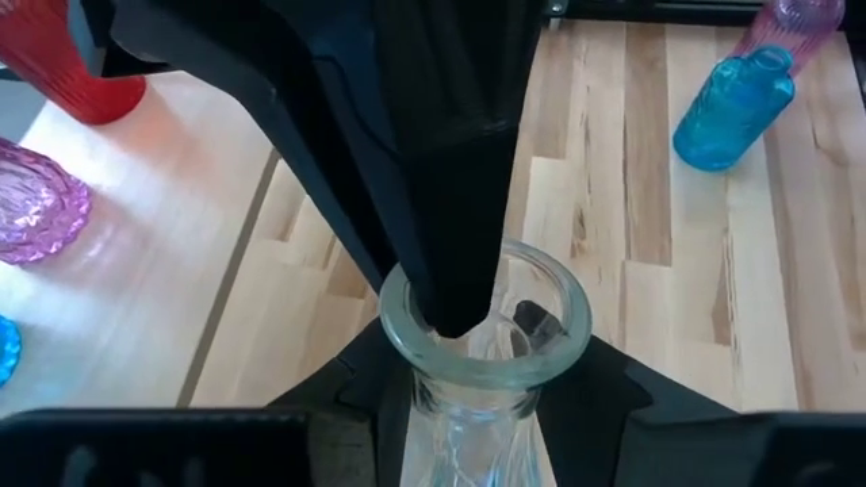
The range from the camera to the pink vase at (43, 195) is 26 cm.
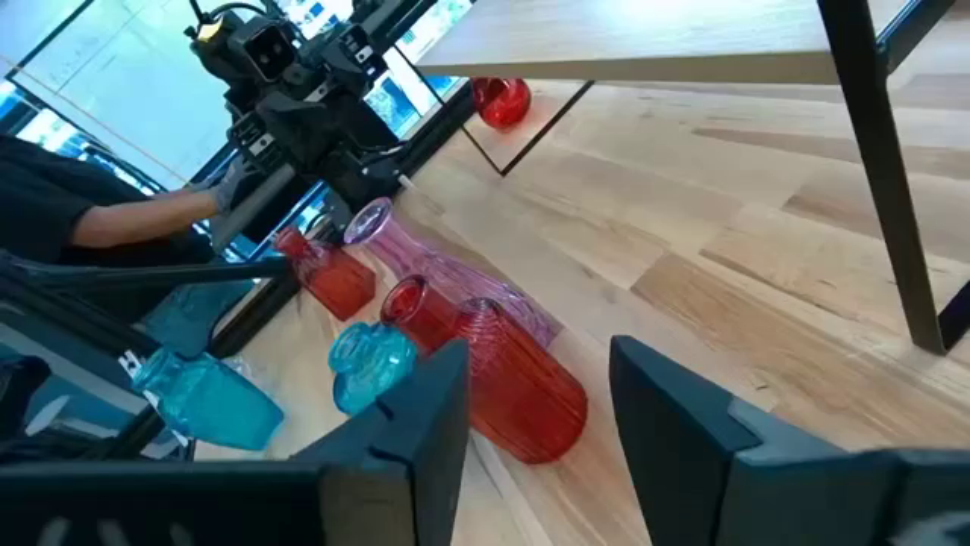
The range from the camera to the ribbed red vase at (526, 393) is 25 cm.
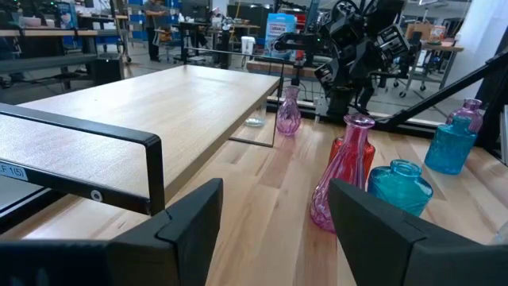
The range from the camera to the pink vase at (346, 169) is 30 cm.
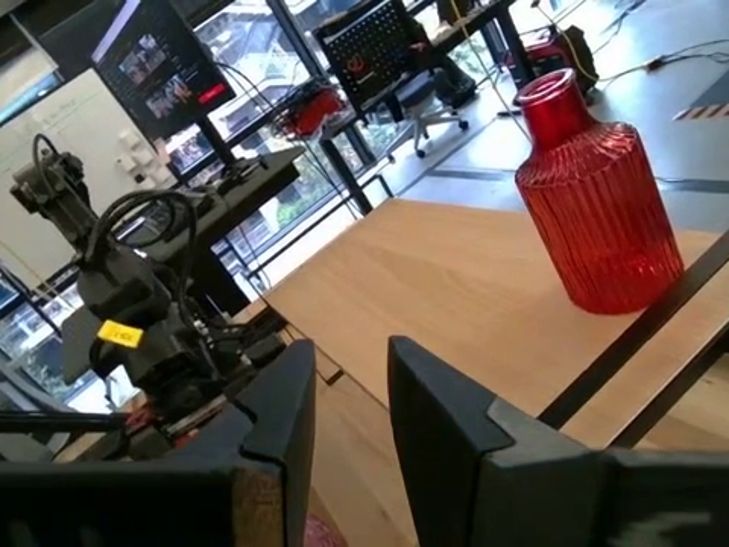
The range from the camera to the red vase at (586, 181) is 23 cm.
